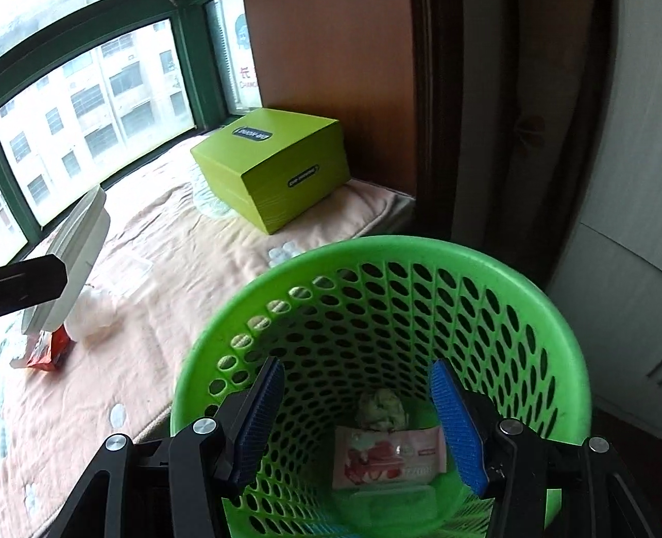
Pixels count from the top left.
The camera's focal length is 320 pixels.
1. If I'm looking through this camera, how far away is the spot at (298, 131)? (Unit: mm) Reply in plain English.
The spot at (298, 131) appears at a camera distance of 360 mm.
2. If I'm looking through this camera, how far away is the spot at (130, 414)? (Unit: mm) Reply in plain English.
The spot at (130, 414) appears at a camera distance of 224 mm.
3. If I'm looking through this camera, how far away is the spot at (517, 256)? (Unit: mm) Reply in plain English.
The spot at (517, 256) appears at a camera distance of 677 mm.
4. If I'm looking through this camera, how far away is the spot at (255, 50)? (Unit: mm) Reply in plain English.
The spot at (255, 50) appears at a camera distance of 416 mm.
